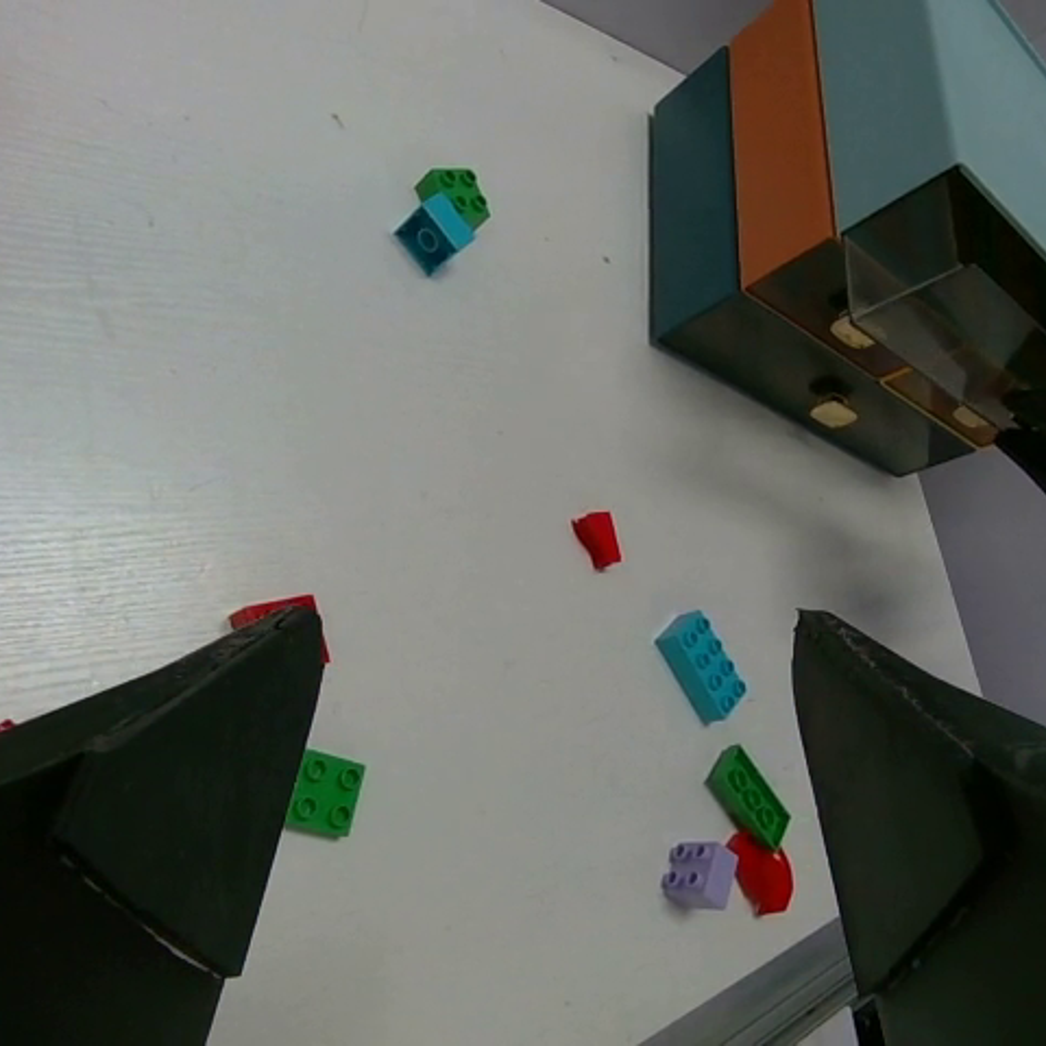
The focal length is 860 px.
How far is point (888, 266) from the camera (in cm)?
50.7
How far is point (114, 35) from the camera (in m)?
0.41
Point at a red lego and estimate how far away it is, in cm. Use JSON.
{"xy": [596, 532], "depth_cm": 51.3}
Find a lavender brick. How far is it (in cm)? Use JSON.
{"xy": [698, 881], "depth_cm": 47.1}
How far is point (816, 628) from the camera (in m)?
0.14
